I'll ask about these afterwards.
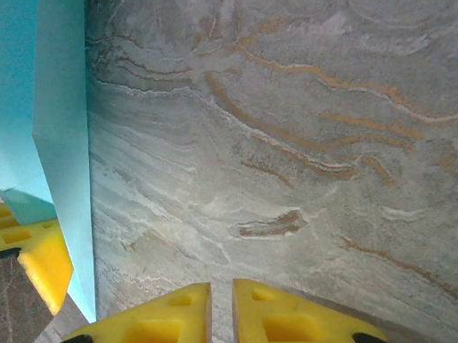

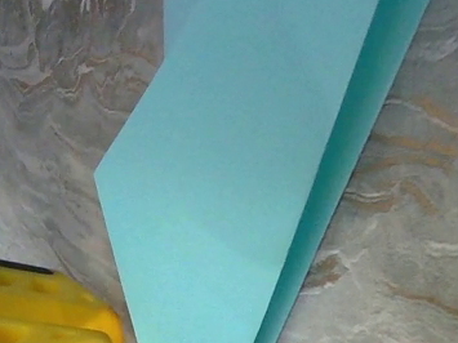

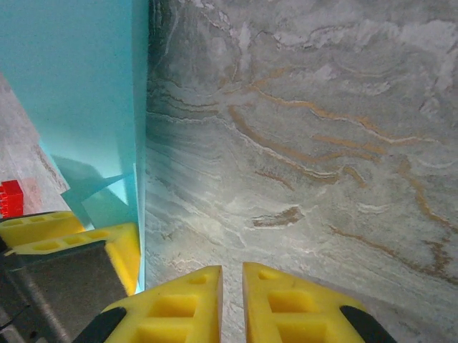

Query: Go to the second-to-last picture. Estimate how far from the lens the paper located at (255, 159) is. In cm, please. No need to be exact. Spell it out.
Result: twelve centimetres
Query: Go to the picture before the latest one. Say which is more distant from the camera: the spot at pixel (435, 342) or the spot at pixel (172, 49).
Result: the spot at pixel (172, 49)
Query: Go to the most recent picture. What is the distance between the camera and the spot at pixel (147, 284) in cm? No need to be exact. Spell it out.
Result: nineteen centimetres
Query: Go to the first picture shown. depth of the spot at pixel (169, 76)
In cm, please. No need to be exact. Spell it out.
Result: twelve centimetres
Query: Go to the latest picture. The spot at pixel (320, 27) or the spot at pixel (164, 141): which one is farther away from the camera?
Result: the spot at pixel (164, 141)
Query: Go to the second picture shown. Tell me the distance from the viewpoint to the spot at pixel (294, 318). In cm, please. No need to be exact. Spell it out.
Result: twelve centimetres
